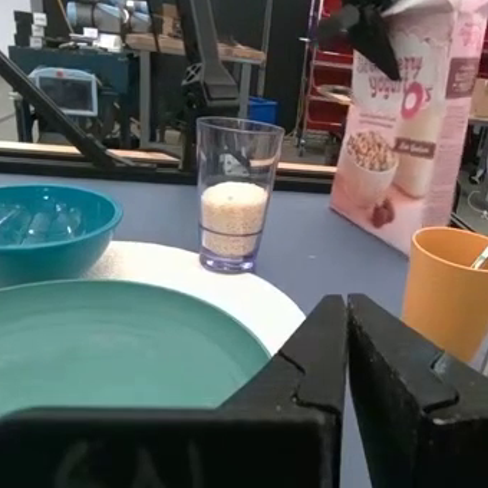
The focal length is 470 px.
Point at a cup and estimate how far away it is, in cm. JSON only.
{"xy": [240, 144], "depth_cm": 41.8}
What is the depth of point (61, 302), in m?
0.34
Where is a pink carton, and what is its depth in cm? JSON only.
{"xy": [399, 162], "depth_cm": 56.3}
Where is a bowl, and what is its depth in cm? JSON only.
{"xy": [19, 234], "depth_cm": 43.6}
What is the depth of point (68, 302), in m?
0.34
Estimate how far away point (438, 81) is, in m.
0.50
